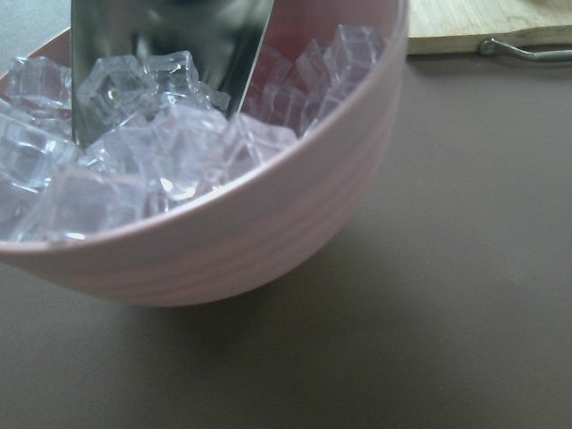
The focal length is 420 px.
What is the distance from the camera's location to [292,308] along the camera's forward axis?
224 millimetres

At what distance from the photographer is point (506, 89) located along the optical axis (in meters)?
0.309

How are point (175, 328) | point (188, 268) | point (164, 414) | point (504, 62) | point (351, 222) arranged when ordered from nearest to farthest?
point (188, 268) → point (164, 414) → point (175, 328) → point (351, 222) → point (504, 62)

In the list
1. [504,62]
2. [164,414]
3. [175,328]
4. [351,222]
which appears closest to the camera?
[164,414]

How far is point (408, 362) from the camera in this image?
0.209 meters

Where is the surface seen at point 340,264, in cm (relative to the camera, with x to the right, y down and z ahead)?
(3.1, 2.7, 23.7)

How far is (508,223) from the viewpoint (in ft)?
0.819

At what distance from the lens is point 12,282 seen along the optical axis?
0.235m

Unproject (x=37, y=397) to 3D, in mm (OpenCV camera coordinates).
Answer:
(-122, 89, 203)

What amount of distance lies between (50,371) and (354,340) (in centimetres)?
15.5

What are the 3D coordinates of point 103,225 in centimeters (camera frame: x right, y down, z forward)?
(-6.3, 0.3, 14.4)

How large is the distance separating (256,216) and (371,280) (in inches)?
5.07

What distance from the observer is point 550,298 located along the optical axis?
225 millimetres

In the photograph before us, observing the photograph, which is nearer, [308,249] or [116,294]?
[116,294]

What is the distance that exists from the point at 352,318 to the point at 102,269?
14.0cm

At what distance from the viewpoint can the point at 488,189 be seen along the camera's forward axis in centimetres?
26.3

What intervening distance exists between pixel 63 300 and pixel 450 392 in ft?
0.683

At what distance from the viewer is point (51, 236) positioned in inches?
5.44

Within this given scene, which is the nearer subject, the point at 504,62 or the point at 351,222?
the point at 351,222

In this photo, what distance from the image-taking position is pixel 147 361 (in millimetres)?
211

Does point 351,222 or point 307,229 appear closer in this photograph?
point 307,229

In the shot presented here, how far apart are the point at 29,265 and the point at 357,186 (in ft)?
0.370

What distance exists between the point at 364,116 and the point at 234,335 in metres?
0.136
